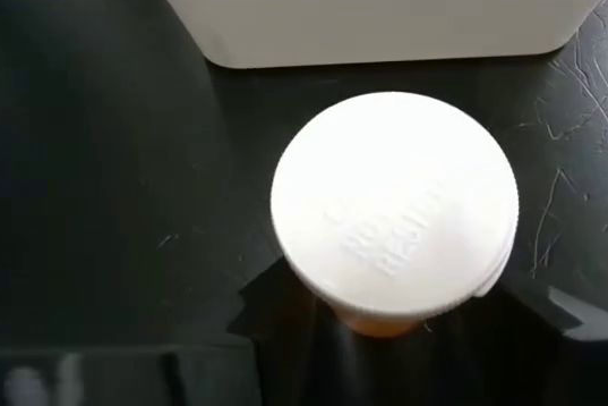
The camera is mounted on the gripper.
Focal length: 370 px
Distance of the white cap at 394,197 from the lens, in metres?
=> ~0.07 metres.
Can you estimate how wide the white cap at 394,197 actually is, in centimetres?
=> ~5 centimetres.
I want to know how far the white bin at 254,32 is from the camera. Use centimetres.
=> ~14 centimetres.
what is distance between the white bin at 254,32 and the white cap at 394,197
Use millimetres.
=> ~107 millimetres.
